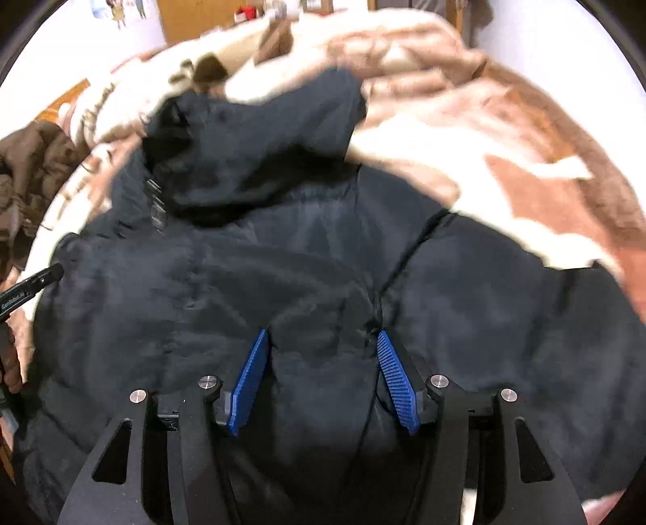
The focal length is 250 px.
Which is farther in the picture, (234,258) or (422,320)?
(234,258)

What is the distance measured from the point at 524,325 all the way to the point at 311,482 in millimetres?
125

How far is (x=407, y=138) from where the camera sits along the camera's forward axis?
22.8 cm

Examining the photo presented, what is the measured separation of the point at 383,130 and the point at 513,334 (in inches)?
9.44

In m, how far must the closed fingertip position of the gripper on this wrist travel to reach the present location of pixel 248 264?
0.058

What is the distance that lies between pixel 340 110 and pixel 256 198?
3.16 inches

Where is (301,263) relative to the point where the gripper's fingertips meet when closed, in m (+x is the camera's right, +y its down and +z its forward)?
(-0.012, -0.041, 0.001)

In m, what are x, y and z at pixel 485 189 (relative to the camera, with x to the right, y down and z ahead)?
(0.146, -0.073, 0.177)

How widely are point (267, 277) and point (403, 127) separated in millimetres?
239

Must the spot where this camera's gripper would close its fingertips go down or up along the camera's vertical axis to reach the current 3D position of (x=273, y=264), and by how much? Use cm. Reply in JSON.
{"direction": "up", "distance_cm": 4.1}

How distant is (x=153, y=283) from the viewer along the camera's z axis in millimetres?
141

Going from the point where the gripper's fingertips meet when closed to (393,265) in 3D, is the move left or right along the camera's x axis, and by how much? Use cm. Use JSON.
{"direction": "right", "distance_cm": 3.7}

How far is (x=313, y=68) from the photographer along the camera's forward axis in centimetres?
29.8

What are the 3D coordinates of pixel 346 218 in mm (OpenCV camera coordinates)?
(15, -32, 146)

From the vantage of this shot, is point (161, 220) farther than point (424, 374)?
Yes

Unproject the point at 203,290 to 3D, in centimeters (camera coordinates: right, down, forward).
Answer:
(-6.9, 1.1, 13.3)

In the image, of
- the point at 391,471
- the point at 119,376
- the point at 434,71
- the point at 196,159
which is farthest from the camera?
the point at 434,71

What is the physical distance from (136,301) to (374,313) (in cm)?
15.4

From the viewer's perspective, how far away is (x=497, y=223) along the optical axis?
157 mm

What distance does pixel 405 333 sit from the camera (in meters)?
0.109

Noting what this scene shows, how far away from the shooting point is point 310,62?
29.7cm

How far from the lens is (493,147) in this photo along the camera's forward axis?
0.208 metres

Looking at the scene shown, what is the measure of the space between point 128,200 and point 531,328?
320 millimetres

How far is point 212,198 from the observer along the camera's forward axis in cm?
15.6

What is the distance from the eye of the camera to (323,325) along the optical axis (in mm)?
114

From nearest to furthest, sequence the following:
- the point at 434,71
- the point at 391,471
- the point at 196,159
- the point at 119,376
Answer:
the point at 391,471 → the point at 119,376 → the point at 196,159 → the point at 434,71

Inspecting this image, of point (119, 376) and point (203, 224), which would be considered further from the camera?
point (203, 224)
